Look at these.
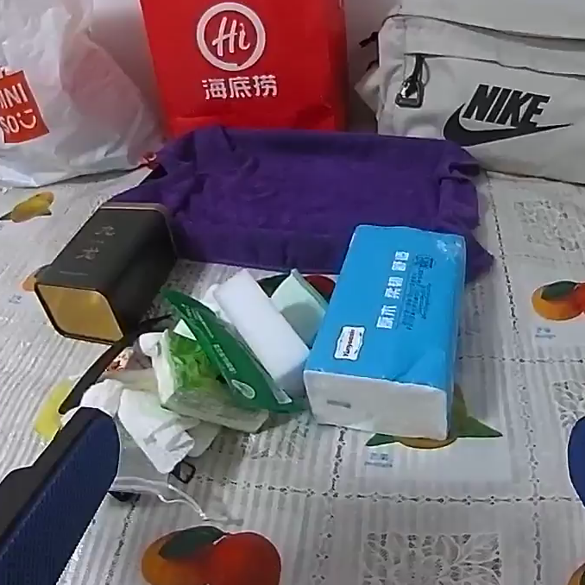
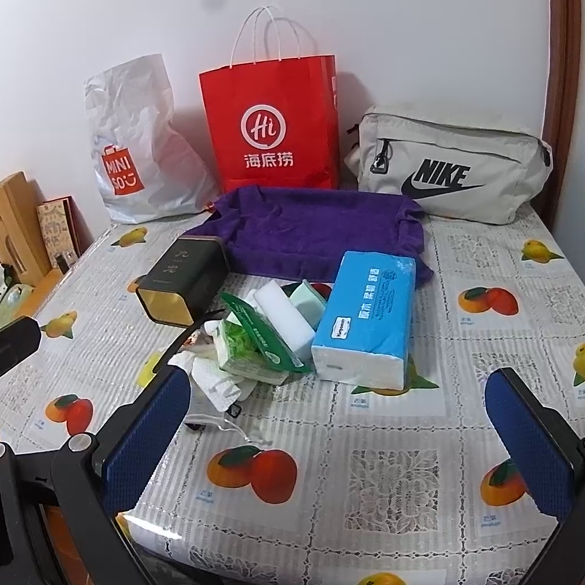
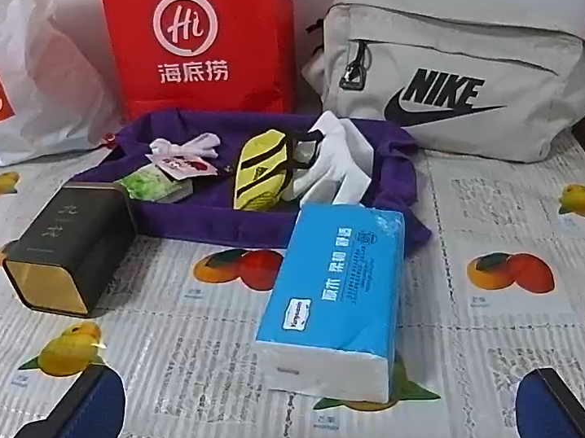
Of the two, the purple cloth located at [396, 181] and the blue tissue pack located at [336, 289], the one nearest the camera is the blue tissue pack.
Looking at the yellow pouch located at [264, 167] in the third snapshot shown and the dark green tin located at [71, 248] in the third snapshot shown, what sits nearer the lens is the dark green tin.
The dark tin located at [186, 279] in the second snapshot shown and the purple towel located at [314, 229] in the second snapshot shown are 24.8 centimetres apart.
